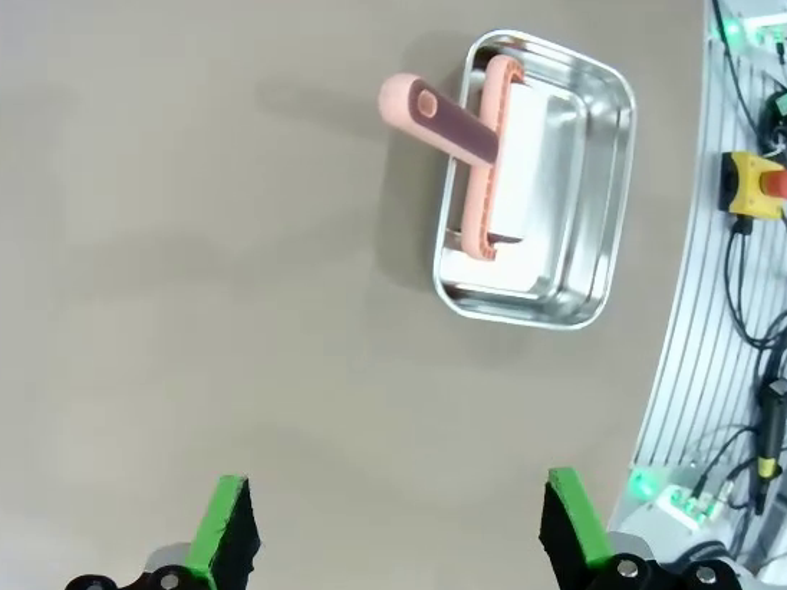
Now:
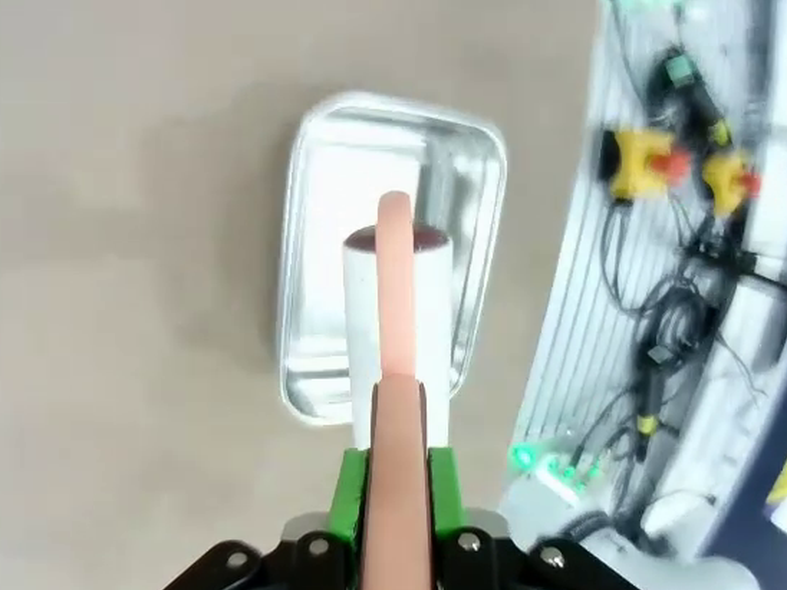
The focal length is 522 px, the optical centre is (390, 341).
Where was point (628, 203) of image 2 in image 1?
[747, 226]
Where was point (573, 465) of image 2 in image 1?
[695, 497]
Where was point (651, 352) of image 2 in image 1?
[773, 384]
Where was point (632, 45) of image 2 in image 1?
[745, 84]
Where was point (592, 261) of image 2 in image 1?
[716, 287]
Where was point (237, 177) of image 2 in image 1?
hidden
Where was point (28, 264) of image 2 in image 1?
[214, 147]
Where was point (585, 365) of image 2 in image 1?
[709, 394]
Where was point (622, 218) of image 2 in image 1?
[742, 246]
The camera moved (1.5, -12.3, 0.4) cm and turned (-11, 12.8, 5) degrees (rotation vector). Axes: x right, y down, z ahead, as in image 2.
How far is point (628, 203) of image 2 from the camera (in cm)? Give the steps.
Match in image 1: (747, 226)
Lens distortion: too large to triangulate
Depth ≈ 59.0 cm
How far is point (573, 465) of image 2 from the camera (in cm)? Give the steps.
Match in image 1: (695, 497)
Lens distortion: too large to triangulate
Depth ≈ 71.2 cm
